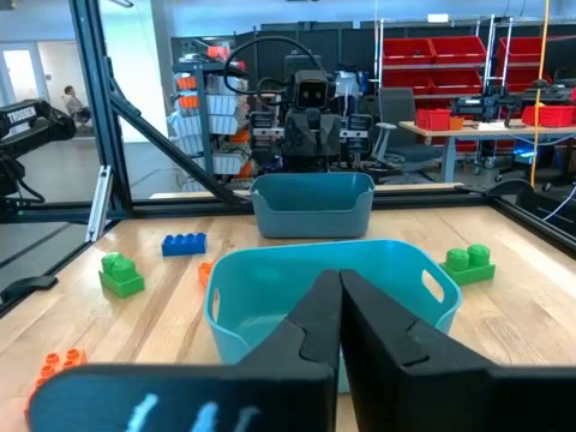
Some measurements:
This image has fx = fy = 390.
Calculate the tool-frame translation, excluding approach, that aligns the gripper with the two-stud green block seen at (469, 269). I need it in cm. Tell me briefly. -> It's 20 cm to the right and 17 cm down.
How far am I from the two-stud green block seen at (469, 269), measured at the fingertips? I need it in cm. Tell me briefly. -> Around 42 cm to the two-stud green block seen at (469, 269).
